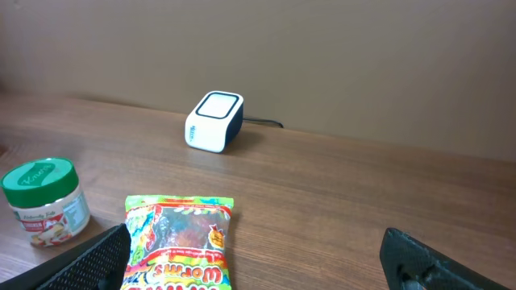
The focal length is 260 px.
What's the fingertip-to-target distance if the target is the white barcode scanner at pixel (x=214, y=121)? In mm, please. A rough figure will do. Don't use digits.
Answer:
Four hundred nineteen millimetres.
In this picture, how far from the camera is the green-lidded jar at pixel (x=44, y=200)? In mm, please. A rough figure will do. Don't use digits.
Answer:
Two hundred seventy-four millimetres.
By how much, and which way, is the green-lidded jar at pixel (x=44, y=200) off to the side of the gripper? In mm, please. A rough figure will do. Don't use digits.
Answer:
Two hundred twenty-four millimetres left.
